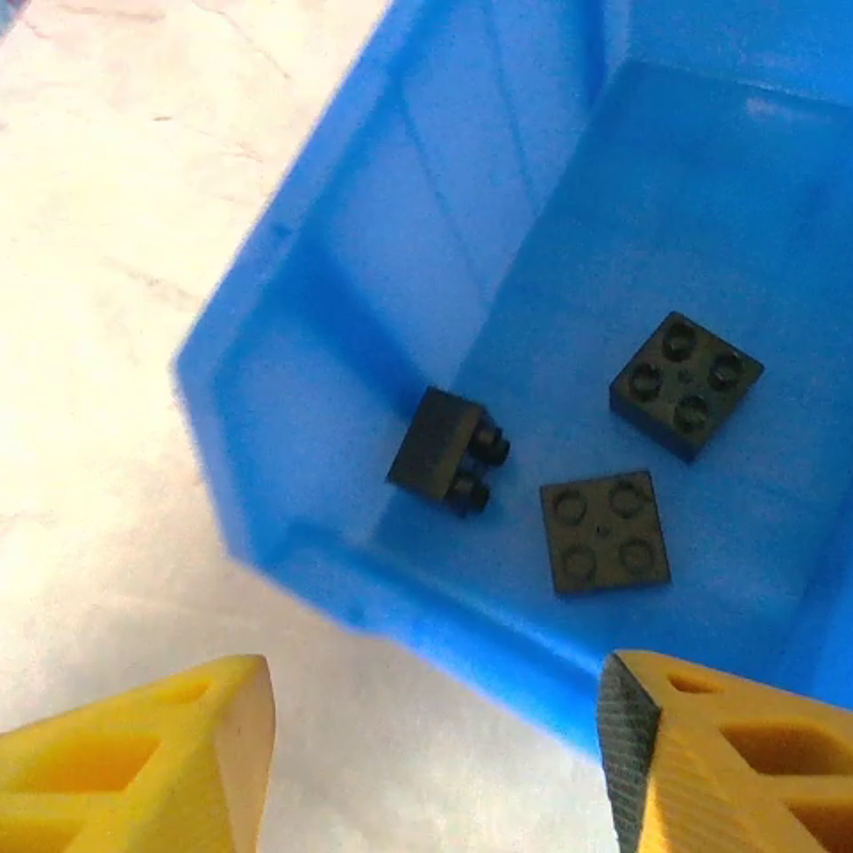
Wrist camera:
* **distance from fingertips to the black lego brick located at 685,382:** 142 mm
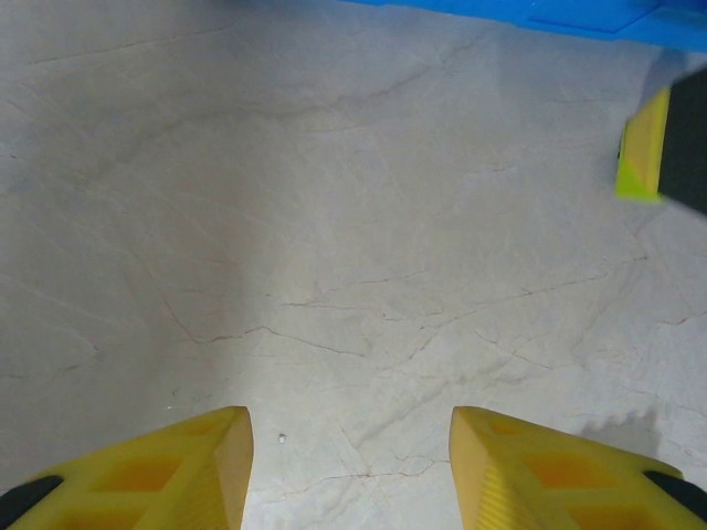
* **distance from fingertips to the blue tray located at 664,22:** 305 mm
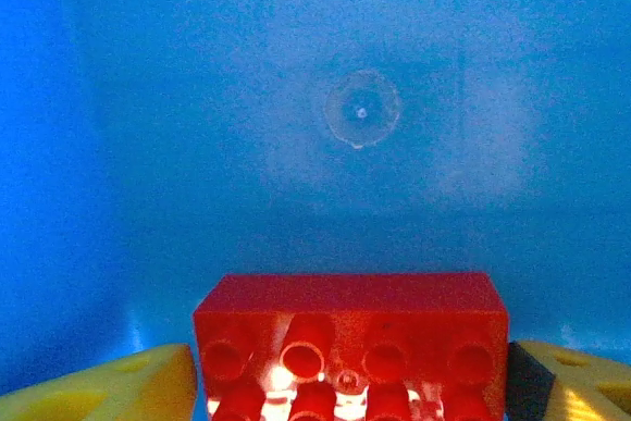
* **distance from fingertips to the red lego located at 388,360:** 15 mm
